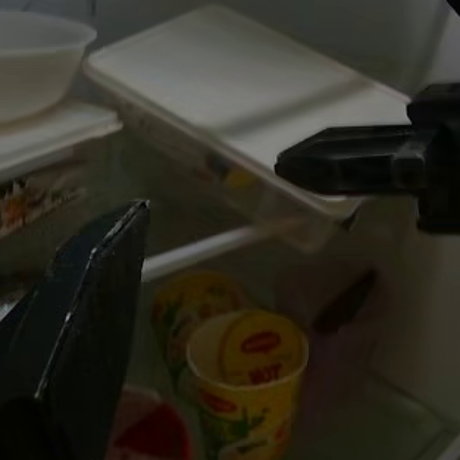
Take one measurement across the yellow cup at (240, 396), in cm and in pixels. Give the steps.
True span ≈ 7.2 cm
Endpoints: (197, 405), (300, 386)
Span in pixels = √((300 − 197)² + (405 − 386)²) = 105 px
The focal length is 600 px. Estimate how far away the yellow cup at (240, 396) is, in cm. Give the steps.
Distance = focal length × true span / span in pixels = 600 × 7.2 / 105 = 41.1 cm
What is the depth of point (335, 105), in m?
0.417
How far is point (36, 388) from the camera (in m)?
0.064
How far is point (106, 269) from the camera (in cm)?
8.5
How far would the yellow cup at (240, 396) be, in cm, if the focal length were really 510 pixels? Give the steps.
Distance = focal length × true span / span in pixels = 510 × 7.2 / 105 = 35.0 cm
